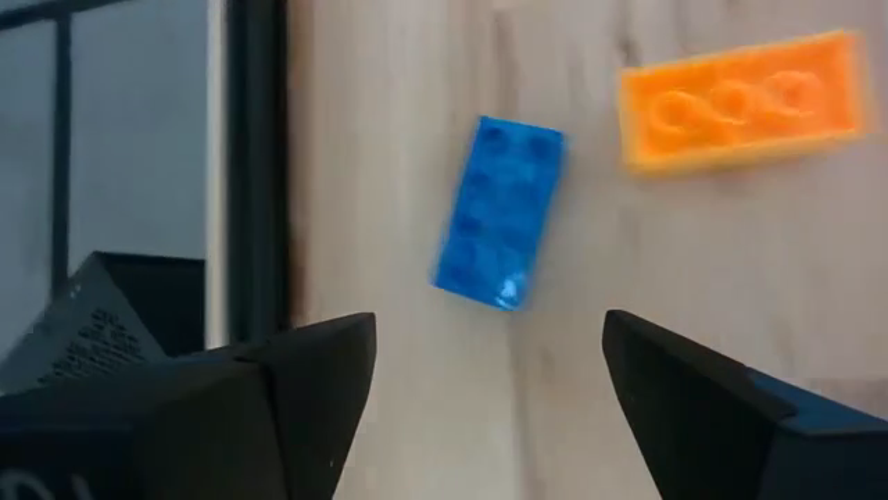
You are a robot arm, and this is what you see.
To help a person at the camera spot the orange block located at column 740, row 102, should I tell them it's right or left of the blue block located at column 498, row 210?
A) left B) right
B) right
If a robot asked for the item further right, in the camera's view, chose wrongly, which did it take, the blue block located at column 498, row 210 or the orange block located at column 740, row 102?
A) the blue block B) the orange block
A) the blue block
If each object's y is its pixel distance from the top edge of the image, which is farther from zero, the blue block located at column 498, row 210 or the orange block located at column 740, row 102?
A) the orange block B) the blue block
B) the blue block
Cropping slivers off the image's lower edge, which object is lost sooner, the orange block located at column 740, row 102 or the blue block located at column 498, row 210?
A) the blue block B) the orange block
A) the blue block
